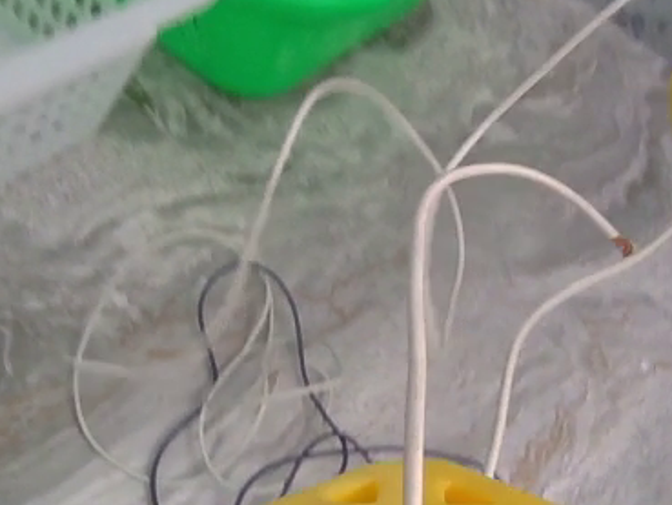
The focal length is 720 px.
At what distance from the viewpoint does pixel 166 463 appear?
0.891 ft

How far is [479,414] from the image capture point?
0.324m

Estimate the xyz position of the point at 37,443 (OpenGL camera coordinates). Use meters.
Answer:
(-0.105, -0.067, -0.263)

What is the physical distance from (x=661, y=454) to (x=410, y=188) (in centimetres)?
18.8

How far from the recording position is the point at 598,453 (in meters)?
0.331

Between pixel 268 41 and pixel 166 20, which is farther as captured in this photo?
pixel 268 41

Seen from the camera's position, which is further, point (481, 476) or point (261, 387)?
point (261, 387)

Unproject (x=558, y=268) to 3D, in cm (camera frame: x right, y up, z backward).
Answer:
(12.5, -0.9, -39.5)

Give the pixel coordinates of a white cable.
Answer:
(421, 341)

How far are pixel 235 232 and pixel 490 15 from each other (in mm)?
301

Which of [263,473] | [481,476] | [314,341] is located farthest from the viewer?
[314,341]

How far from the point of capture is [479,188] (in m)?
0.412

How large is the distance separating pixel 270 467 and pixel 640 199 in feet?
1.011

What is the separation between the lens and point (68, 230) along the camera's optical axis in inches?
12.40

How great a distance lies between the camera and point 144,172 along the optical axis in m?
0.345

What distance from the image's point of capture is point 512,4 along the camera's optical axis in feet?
1.797

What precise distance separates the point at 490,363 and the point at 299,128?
0.534 ft

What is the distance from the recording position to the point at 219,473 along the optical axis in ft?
0.904
